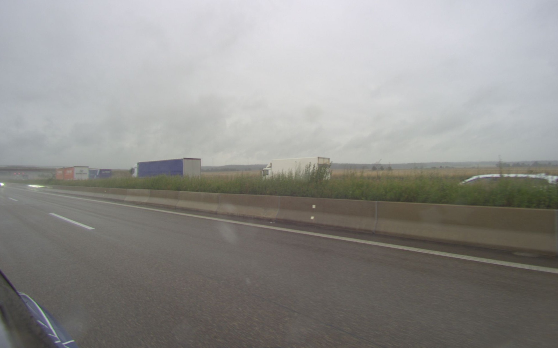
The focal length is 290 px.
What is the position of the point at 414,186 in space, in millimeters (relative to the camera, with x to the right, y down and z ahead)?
(3626, 336, 7526)

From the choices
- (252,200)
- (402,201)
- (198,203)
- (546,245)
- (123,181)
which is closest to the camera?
(546,245)

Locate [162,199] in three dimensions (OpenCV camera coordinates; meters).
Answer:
(-6.27, 1.42, 16.13)

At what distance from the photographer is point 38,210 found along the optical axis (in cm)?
1490

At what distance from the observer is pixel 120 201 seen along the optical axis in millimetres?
19946

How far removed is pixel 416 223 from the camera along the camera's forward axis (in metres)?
7.04

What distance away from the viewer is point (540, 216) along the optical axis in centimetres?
558

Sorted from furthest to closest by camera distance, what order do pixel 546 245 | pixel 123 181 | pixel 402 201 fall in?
pixel 123 181, pixel 402 201, pixel 546 245

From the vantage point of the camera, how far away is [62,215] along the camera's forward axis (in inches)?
499

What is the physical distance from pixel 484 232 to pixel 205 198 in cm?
1044

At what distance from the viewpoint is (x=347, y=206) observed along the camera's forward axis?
8.38m

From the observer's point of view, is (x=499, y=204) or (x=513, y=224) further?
(x=499, y=204)

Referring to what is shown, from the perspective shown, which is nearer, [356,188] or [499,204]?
[499,204]

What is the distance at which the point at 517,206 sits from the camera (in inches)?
243

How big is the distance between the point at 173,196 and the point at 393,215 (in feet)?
37.9

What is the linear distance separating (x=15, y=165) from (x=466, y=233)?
8.03m

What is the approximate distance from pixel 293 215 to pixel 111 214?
856 cm

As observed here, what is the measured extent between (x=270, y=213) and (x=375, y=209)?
3.86 meters

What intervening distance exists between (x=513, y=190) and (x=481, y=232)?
3.69 ft

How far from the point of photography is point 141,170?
44793mm

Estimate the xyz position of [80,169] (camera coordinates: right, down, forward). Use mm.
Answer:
(-38043, -723, 56744)

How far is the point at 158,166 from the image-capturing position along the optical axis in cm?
4118

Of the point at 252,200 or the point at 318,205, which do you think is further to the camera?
the point at 252,200
